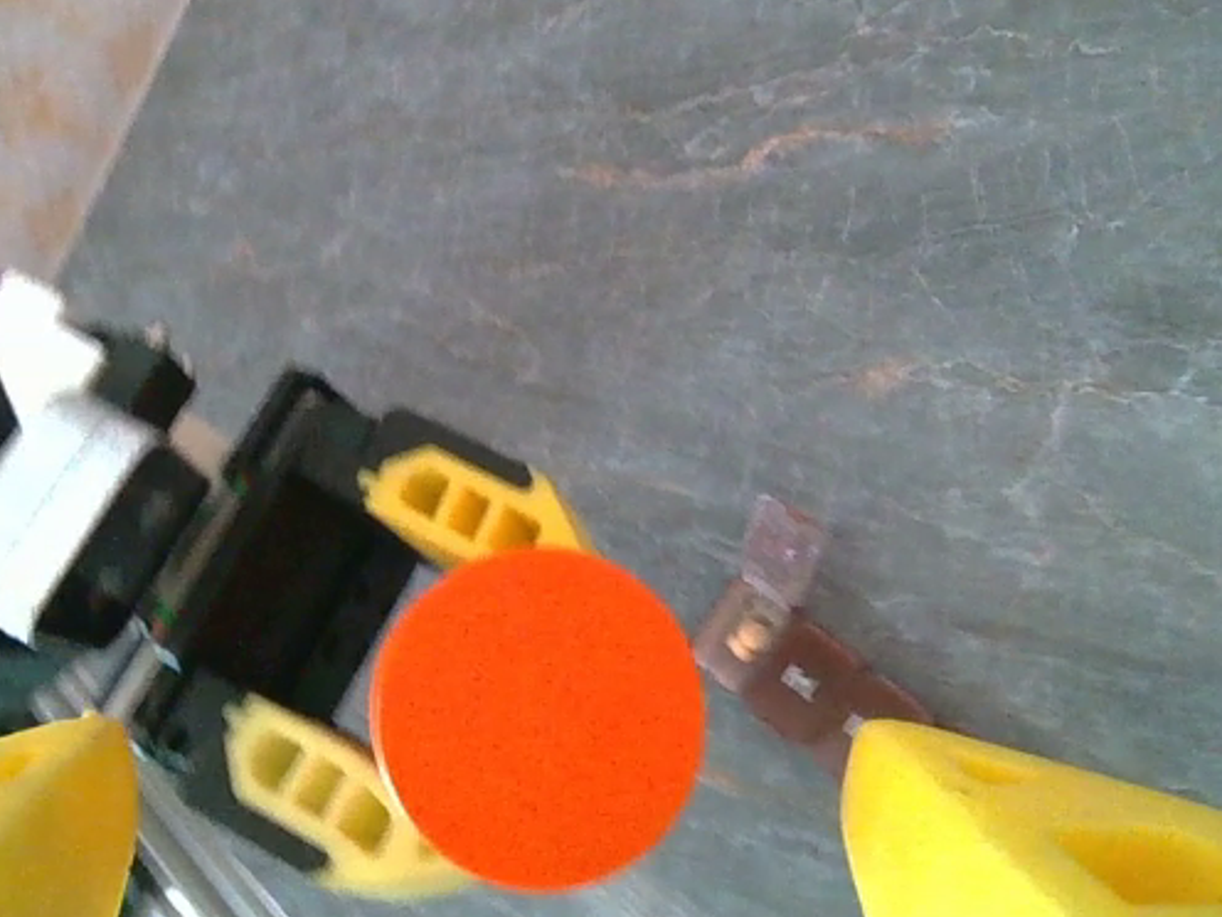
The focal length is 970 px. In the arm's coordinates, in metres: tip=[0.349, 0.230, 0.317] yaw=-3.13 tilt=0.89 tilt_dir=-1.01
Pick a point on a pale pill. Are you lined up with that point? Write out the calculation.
Pale pill: pixel (752, 632)
Spot straight below the gripper: (713, 733)
Error right in the picture ≈ -0.066 m (as if seen from straight overhead; perspective puts the point's pixel right of the landing spot)
Error up in the picture ≈ 0.024 m
Picture right, in the arm's axes = (cos(yaw), sin(yaw)) = (cos(-3.13), sin(-3.13)) = (-1.000, -0.012)
Picture up, in the arm's axes = (-sin(yaw), cos(yaw)) = (0.012, -1.000)
Move = error right × picture right + error up × picture up = -0.066 × (-1.000, -0.012) + 0.024 × (0.012, -1.000) = (0.066, -0.023) m
Goal = tip + move = (0.349, 0.230) + (0.066, -0.023) = (0.415, 0.207) m
Length of the move = √(0.066² + (-0.023)²) = 0.070 m
Lined up (within 0.02 m)? 0.070 ≥ 0.02, so no
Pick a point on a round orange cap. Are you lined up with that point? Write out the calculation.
Round orange cap: pixel (540, 716)
Spot straight below the gripper: (713, 733)
Error right in the picture ≈ -0.021 m
Error up in the picture ≈ 0.002 m
Picture right, in the arm's axes = (cos(yaw), sin(yaw)) = (cos(-3.13), sin(-3.13)) = (-1.000, -0.012)
Picture up, in the arm's axes = (-sin(yaw), cos(yaw)) = (0.012, -1.000)
Move = error right × picture right + error up × picture up = -0.021 × (-1.000, -0.012) + 0.002 × (0.012, -1.000) = (0.021, -0.002) m
Goal = tip + move = (0.349, 0.230) + (0.021, -0.002) = (0.370, 0.228) m
Length of the move = √(0.021² + (-0.002)²) = 0.021 m
Lined up (within 0.02 m)? 0.021 ≥ 0.02, so no
